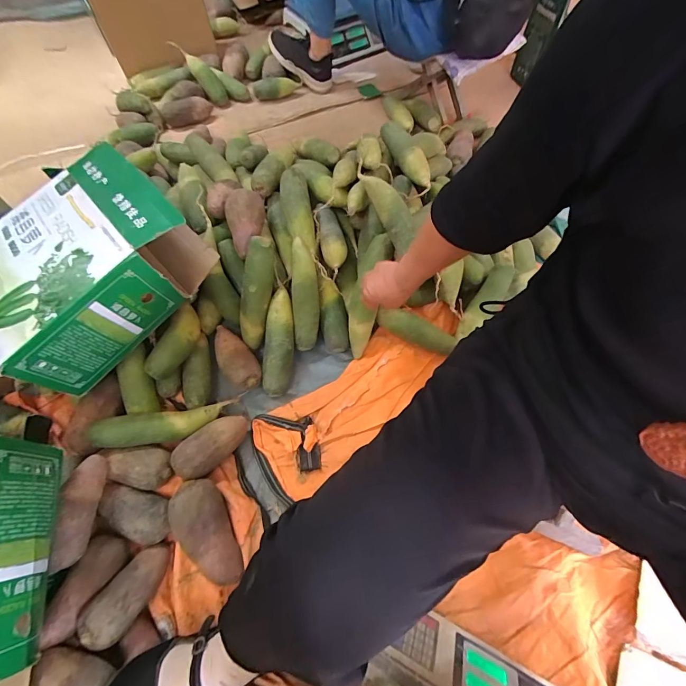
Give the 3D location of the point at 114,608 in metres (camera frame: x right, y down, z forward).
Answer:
(-0.318, 0.368, 0.504)

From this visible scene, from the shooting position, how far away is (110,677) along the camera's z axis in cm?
46.3

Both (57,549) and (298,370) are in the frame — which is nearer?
(57,549)

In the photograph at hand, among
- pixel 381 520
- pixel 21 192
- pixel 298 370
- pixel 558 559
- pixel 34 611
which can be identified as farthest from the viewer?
pixel 21 192

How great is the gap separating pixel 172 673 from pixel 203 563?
4.93 inches

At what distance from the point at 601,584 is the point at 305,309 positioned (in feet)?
2.22

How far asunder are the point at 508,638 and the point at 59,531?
2.219 feet

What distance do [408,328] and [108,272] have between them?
21.18 inches

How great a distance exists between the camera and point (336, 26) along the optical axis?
1298 mm

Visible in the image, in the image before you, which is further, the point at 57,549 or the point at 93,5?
the point at 93,5

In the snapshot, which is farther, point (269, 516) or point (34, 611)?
point (269, 516)

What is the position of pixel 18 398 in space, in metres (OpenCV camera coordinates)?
(-0.645, 0.111, 0.720)

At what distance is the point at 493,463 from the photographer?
1.017 feet

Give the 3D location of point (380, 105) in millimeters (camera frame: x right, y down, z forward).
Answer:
(129, -807, 1235)

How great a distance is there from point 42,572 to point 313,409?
1.462 ft

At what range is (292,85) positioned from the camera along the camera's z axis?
1.24 meters

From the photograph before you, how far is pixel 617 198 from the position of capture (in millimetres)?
184

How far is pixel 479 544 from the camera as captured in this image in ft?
0.96

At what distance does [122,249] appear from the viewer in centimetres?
55.9

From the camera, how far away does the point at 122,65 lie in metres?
1.37

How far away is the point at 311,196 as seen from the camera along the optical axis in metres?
0.81

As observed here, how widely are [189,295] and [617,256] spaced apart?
0.64 meters

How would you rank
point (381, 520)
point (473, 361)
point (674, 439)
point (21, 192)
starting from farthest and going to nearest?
point (21, 192), point (473, 361), point (381, 520), point (674, 439)
